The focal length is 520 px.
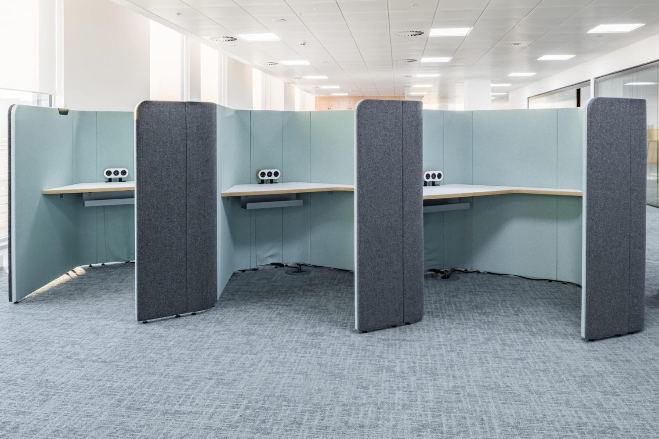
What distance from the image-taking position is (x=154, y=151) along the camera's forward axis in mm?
2969

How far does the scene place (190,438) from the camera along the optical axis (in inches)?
71.3

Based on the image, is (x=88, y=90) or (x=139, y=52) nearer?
(x=88, y=90)

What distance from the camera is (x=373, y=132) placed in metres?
2.83

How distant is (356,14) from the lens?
660 centimetres

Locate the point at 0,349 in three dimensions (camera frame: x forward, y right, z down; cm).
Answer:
(264, -166, 66)

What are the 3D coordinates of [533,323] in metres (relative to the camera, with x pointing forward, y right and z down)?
(3.05, 1.19, 0.61)

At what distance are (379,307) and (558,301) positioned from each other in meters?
1.37

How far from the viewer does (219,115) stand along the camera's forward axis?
11.0 feet

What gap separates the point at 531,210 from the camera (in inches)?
159

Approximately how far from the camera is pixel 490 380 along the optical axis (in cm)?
228

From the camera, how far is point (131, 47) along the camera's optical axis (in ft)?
22.7

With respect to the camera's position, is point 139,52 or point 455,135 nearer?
point 455,135

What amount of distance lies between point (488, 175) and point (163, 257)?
8.39ft

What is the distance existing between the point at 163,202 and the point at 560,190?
2681 mm

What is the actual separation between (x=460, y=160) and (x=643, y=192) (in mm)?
1614

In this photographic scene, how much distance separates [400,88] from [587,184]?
14240 mm

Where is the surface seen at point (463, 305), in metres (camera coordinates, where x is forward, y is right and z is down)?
(3.43, 0.87, 0.56)

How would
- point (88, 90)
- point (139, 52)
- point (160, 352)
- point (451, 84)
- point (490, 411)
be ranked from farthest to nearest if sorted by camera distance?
point (451, 84)
point (139, 52)
point (88, 90)
point (160, 352)
point (490, 411)

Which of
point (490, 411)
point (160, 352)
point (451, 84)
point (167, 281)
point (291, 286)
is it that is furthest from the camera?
point (451, 84)

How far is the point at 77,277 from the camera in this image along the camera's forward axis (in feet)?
13.8

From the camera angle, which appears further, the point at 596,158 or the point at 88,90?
the point at 88,90

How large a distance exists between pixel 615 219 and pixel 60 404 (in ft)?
9.00
